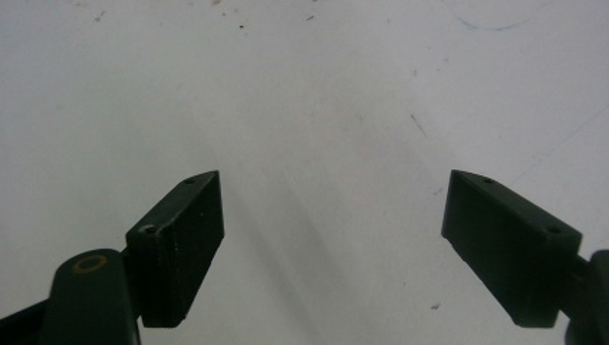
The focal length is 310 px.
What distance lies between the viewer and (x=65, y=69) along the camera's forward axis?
6.90 inches

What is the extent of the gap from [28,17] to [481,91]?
0.879 ft

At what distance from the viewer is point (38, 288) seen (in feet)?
0.517

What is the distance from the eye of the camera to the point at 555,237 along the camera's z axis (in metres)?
0.064

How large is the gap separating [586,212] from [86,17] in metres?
0.309

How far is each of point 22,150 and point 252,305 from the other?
149 millimetres

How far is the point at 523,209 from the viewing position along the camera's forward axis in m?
0.074

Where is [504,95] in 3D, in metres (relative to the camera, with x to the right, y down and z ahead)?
(0.120, -0.046, 0.186)

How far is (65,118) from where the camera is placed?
6.74 inches

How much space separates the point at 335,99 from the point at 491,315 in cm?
14.5

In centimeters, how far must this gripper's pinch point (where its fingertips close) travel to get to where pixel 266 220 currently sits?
6.6

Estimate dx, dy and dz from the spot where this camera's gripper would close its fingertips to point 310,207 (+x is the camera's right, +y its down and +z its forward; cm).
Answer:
(-0.5, 1.3, 5.8)

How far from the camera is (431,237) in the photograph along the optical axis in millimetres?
171

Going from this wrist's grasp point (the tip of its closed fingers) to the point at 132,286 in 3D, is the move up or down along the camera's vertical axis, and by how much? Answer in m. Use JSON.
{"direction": "down", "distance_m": 0.019}

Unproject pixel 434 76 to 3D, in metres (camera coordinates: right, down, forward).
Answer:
(0.078, -0.057, 0.185)

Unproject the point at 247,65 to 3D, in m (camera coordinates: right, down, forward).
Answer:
(-0.033, -0.062, 0.181)

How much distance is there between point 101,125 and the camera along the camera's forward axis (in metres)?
0.172

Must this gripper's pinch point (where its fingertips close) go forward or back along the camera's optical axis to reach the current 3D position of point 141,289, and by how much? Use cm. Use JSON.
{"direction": "back", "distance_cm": 4.4}

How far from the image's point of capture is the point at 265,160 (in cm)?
17.3

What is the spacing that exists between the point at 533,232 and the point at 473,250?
0.90 inches

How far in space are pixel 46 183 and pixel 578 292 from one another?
22.0 cm

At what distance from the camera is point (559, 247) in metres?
0.064

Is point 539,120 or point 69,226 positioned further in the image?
point 539,120
